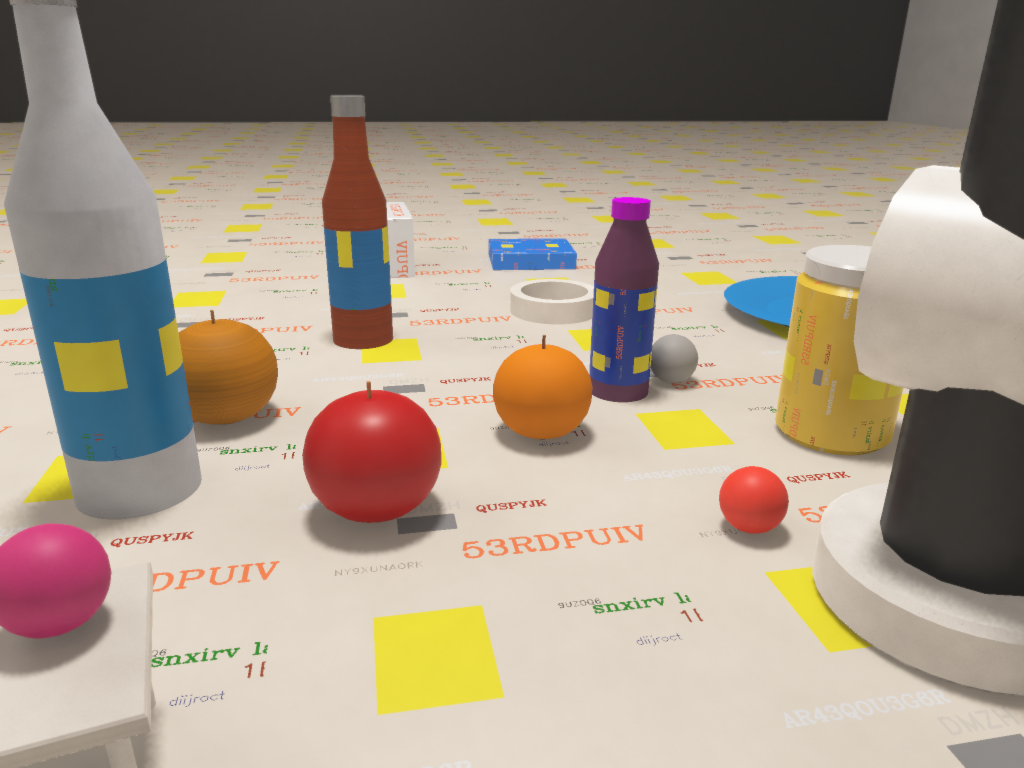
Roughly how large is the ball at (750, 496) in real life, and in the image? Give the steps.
Physical span ~ 3.9 cm
Opposite edges: (729, 475), (778, 524)
Apparent span = sqrt((778 - 729)**2 + (524 - 475)**2) = 69 px
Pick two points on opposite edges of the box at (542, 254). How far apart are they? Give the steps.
Physical span ~ 11.8 cm
Opposite edges: (489, 254), (576, 254)
Apparent span = 576 - 489 = 87 px
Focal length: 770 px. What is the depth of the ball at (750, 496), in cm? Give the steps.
Distance from the camera = focal length * physical span / apparent span = 770 * 3.9 / 69 = 43.5 cm
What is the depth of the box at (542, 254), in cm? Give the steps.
Distance from the camera = focal length * physical span / apparent span = 770 * 11.8 / 87 = 104.4 cm
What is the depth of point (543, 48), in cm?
366.9
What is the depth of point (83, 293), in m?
0.419
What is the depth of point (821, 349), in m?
0.537
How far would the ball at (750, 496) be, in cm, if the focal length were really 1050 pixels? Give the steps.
Distance from the camera = focal length * physical span / apparent span = 1050 * 3.9 / 69 = 59.3 cm
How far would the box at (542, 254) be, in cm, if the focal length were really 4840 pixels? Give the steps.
Distance from the camera = focal length * physical span / apparent span = 4840 * 11.8 / 87 = 656.5 cm
